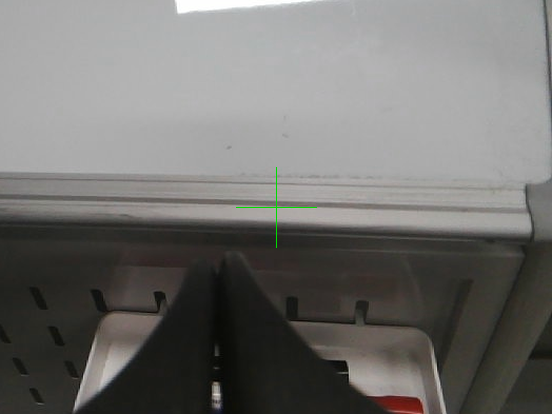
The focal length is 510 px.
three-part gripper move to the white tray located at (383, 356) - right: 4 inches, down: 6 inches and forward: 6 inches
